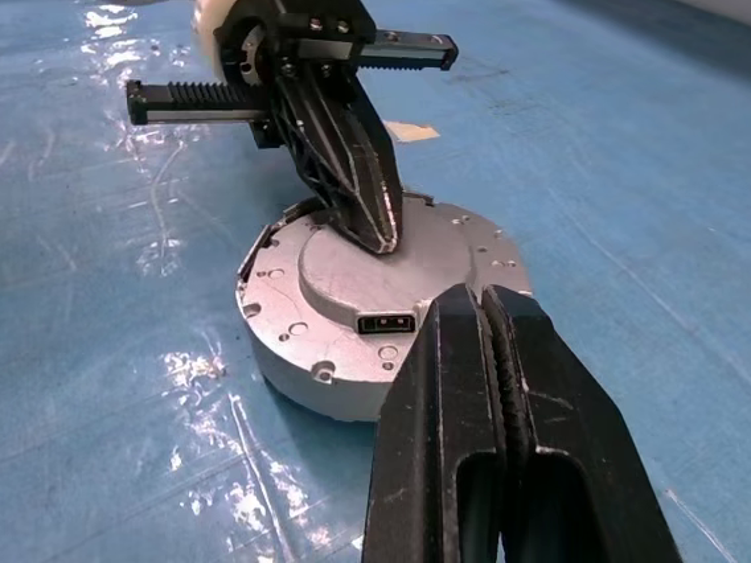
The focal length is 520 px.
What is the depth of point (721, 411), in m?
0.189
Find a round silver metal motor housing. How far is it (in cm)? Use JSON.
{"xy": [333, 312], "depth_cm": 15.6}
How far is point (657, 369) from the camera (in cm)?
20.1
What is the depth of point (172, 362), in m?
0.186
